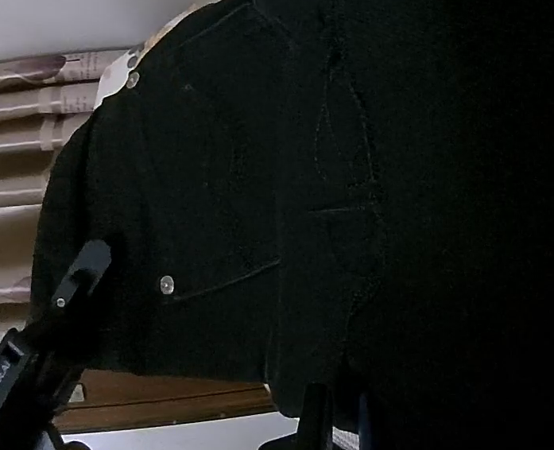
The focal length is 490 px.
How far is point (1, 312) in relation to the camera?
103.2 centimetres

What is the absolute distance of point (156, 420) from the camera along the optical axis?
1.268 m

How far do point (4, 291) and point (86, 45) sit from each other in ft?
1.903

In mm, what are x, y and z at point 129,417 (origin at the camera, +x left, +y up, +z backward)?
(431, -524, -1259)

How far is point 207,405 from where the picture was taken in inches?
51.63

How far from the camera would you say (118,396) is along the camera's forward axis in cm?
127.2

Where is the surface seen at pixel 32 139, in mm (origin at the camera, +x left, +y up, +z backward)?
(556, 200, -995)

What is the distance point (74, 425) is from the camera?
4.009 ft

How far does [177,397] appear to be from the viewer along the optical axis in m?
1.301

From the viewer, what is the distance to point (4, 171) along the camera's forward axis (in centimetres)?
103.3

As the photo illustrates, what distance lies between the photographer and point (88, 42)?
1.009 m

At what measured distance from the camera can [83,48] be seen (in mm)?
1027

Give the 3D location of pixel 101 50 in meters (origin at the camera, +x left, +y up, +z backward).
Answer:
(0.422, 0.412, -1.051)
